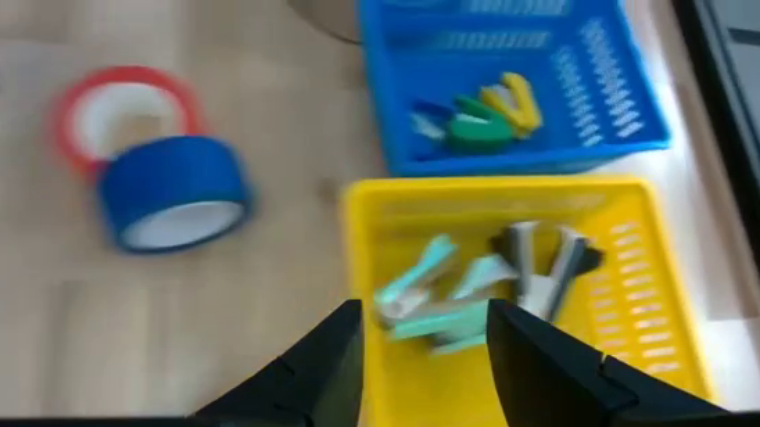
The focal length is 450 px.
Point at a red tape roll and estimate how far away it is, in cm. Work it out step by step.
Location: (119, 90)
Endpoints: (56, 142), (186, 87)
Size in the image = sqrt((186 - 56)^2 + (142 - 87)^2) = 141 px
Actual size: about 6.2 cm
Distance from the camera = focal length * actual size / size in the image = 450 * 6.2 / 141 = 19.8 cm
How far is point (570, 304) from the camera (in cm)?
25.3
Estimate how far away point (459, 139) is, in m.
0.251
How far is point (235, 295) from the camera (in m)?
0.218
